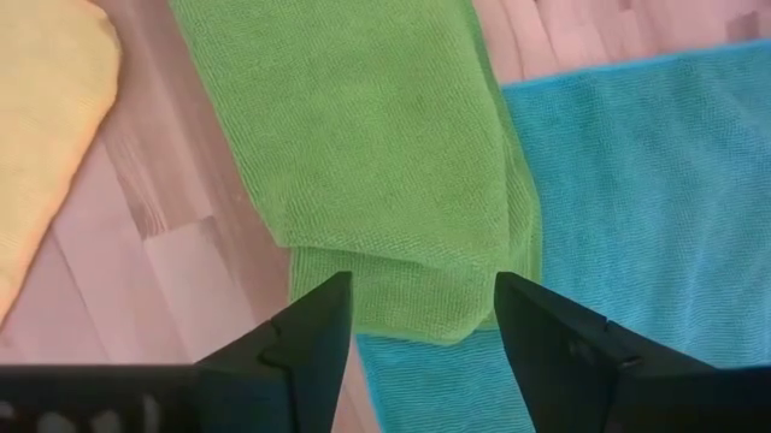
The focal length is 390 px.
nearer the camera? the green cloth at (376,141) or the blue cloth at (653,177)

It looks like the green cloth is nearer.

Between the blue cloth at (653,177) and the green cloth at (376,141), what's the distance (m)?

About 0.161 m, straight-line.

